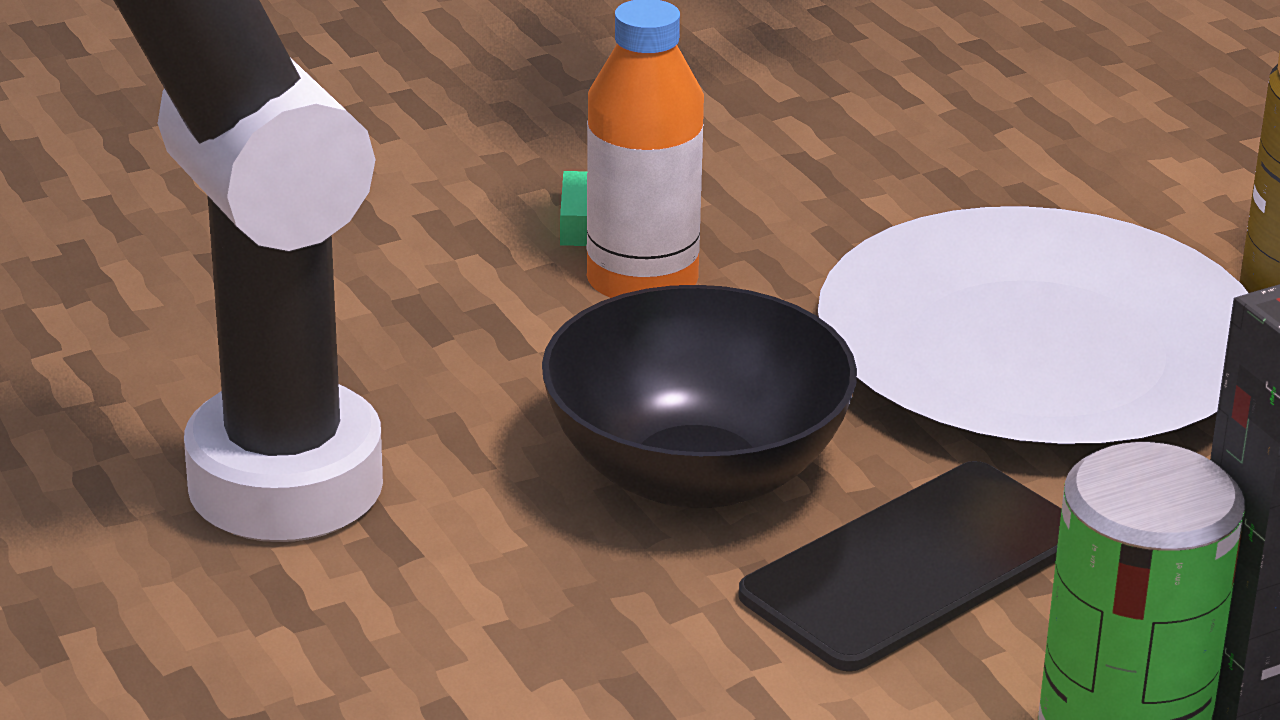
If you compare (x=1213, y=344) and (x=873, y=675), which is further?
(x=1213, y=344)

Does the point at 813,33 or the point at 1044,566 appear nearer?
the point at 1044,566

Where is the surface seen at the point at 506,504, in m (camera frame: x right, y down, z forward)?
(-0.058, 0.063, 1.290)

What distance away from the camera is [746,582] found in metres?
1.232

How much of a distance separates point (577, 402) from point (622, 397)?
0.030 m

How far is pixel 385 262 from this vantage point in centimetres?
146.0

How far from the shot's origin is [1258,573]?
3.645 ft

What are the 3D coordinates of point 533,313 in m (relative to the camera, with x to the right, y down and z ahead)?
(-0.051, -0.022, 1.422)

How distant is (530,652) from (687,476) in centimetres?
10.2

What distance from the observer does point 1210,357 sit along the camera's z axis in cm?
137.7

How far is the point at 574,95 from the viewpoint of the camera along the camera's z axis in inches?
63.40

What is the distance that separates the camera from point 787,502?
50.97 inches

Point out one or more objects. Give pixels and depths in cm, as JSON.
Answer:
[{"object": "plate", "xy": [1035, 323], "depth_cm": 141.4}, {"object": "bottle", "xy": [644, 157], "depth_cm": 138.8}]

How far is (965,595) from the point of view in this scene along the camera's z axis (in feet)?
4.027

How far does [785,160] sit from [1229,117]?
247 millimetres

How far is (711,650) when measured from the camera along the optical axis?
1.207 meters

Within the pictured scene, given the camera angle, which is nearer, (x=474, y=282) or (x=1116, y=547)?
(x=1116, y=547)

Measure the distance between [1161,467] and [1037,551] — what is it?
0.154 metres
